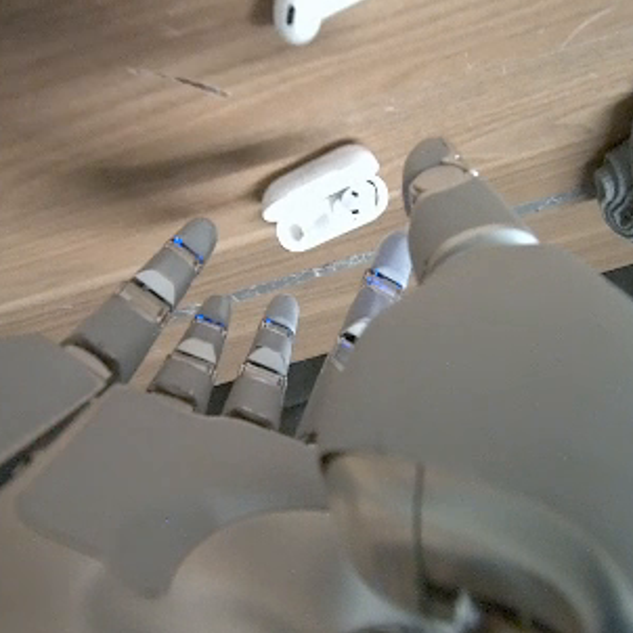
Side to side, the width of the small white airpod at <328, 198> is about 6cm.
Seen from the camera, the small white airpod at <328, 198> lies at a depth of 24cm.
